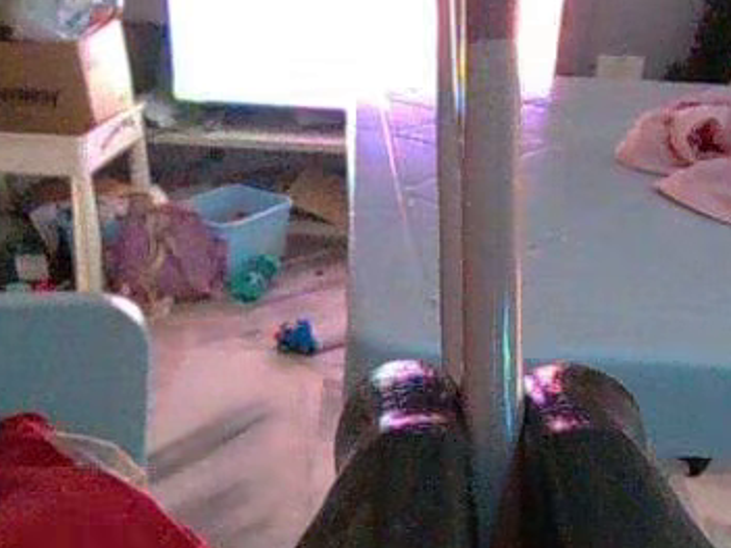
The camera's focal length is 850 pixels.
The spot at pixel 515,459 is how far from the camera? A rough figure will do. 8 centimetres
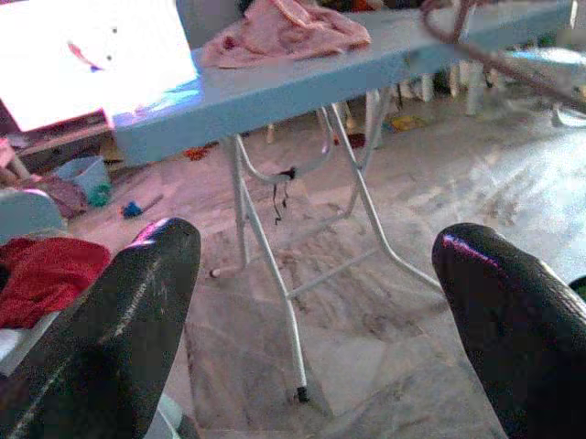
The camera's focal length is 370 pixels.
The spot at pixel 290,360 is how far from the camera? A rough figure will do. 95 centimetres
